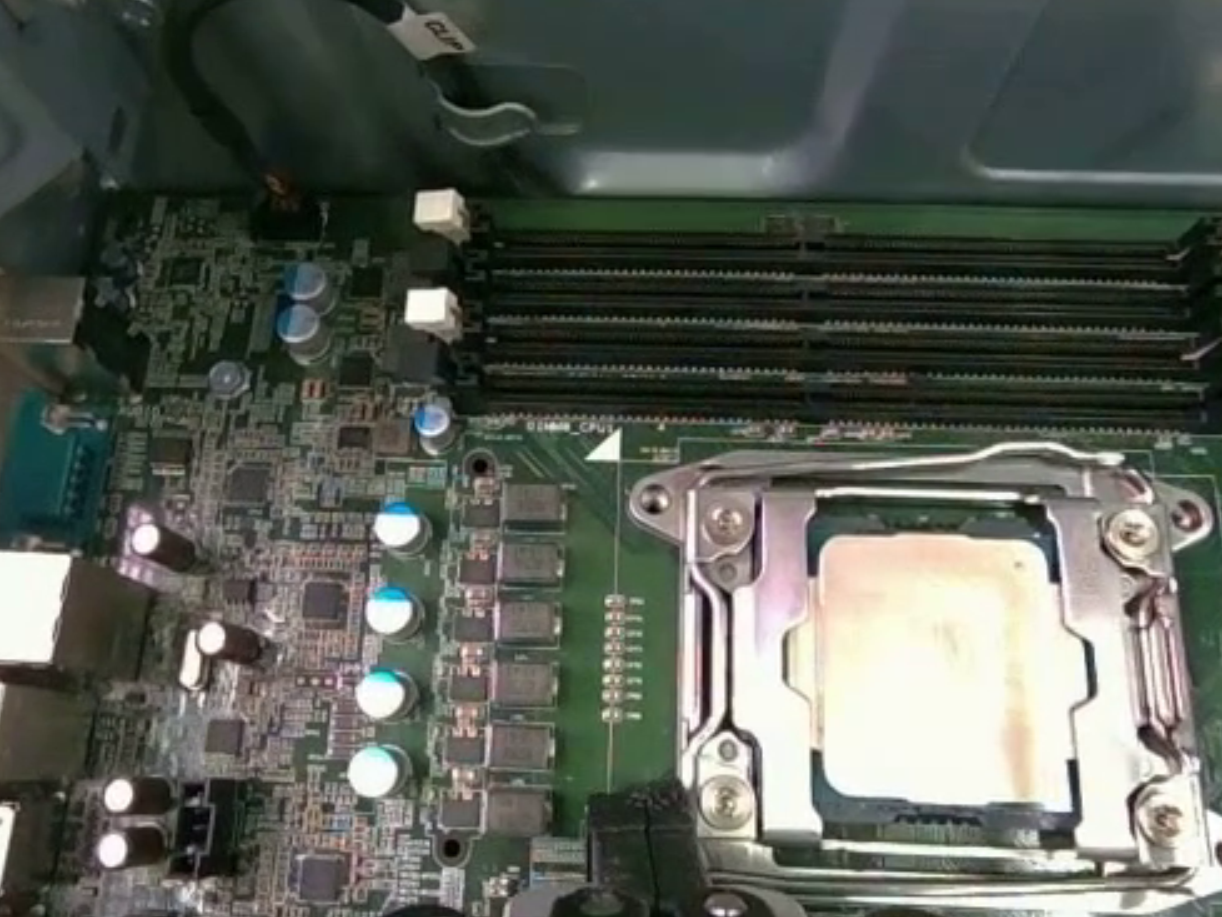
Operator: Which way along the image's horizontal axis does the green motherboard located at (276,473) need to go to meet the silver cpu cover located at (938,683)? Reply with left or right.
Robot: Right.
Operator: Does the silver cpu cover located at (938,683) come in narrower than 3.7 cm? (Y/N)
Robot: N.
Operator: Relative to where the green motherboard located at (276,473) is in the frame, is the silver cpu cover located at (938,683) up or down?
Robot: Down.
